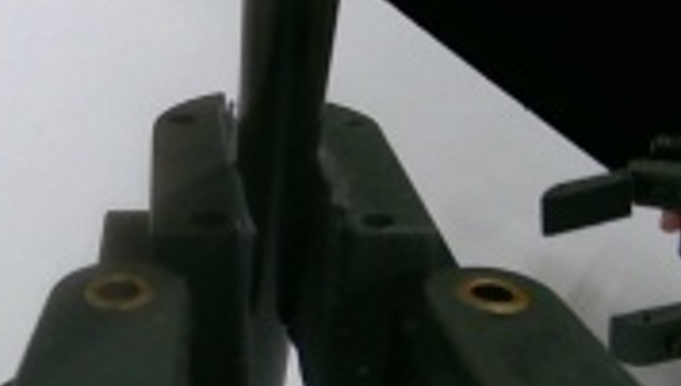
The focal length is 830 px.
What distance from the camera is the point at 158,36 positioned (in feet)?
1.452

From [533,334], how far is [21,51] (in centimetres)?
35.4

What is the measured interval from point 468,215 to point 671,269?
0.136 meters

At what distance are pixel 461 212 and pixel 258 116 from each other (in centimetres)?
37.0

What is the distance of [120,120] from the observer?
0.376m

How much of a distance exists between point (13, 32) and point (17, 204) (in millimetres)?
116

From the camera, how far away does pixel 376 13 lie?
578mm

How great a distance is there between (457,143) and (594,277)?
0.351 feet

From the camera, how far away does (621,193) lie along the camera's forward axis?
395 mm

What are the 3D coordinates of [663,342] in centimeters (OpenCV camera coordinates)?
(11.6, 5.5, 32.0)

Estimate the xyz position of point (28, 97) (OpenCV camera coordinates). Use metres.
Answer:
(-0.139, -0.043, 0.357)

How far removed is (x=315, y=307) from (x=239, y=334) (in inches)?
0.41

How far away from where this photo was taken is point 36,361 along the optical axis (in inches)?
2.59

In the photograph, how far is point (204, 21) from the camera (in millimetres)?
475

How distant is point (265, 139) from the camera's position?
3.63 inches

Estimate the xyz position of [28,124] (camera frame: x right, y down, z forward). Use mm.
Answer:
(-134, -30, 344)

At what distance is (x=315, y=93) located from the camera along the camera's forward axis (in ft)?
0.298

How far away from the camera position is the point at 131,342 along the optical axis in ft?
0.229
